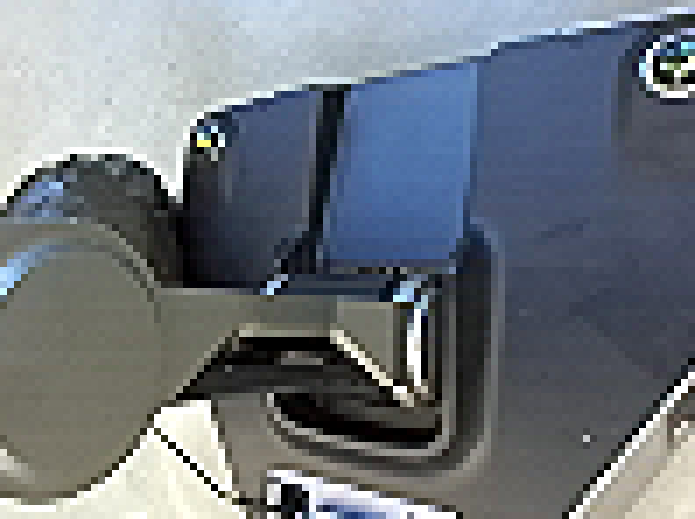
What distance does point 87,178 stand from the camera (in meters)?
0.737

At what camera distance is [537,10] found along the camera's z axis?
34.70 inches

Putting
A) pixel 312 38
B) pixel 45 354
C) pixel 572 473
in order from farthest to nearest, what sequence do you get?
pixel 312 38, pixel 572 473, pixel 45 354

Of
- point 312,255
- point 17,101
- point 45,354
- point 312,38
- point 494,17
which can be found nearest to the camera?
point 45,354

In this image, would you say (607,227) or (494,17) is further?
(494,17)

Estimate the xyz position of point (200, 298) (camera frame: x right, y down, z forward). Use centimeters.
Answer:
(-9.0, 2.4, 37.9)

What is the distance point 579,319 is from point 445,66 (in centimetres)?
31.3

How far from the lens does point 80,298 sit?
28.7 centimetres

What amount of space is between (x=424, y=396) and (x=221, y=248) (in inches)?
14.25

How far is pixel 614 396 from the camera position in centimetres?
56.1

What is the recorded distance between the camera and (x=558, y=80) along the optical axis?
0.611 m

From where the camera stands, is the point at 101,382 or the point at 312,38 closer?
the point at 101,382

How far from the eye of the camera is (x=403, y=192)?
0.726 metres

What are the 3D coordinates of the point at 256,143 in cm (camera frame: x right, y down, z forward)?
(-11.9, -15.0, 81.1)

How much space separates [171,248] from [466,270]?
39.6 cm

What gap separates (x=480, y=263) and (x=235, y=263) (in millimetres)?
327

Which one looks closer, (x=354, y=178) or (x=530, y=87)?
(x=530, y=87)

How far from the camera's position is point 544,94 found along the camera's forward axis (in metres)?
0.615

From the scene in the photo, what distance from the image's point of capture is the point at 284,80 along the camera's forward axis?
1.085 metres

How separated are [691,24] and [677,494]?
53.8 centimetres

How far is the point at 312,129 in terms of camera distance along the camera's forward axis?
776mm

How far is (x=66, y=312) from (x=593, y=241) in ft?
1.500

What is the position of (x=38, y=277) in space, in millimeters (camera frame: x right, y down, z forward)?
(-138, 8, 269)
